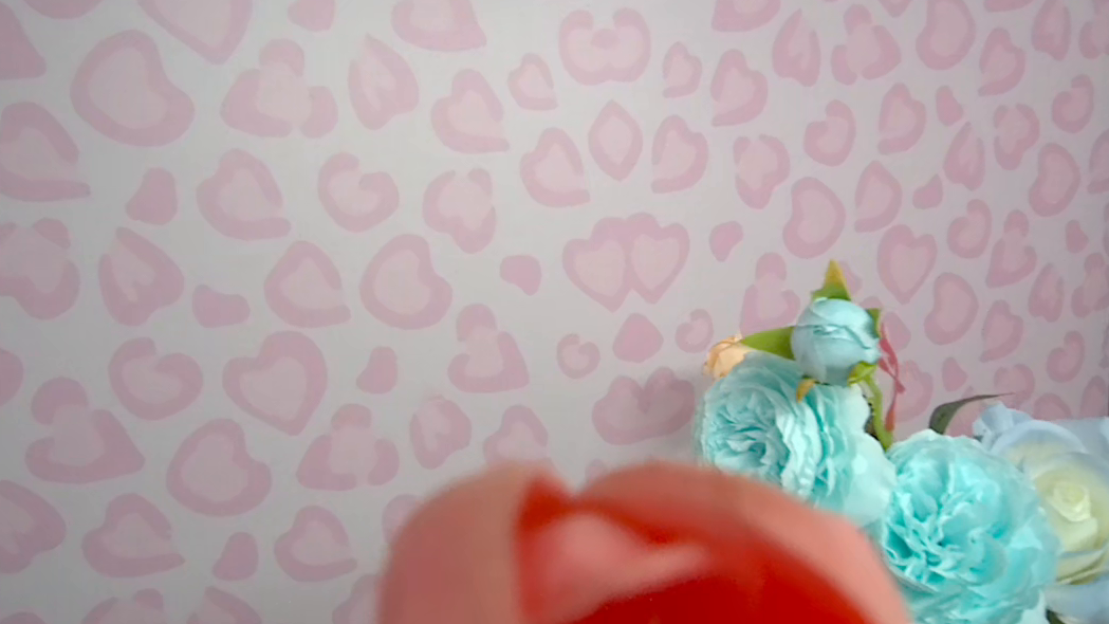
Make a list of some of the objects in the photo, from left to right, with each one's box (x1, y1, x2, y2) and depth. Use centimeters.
- light blue rose: [694, 351, 894, 527]; 25.1 cm
- light blue rose: [791, 298, 881, 385]; 21.3 cm

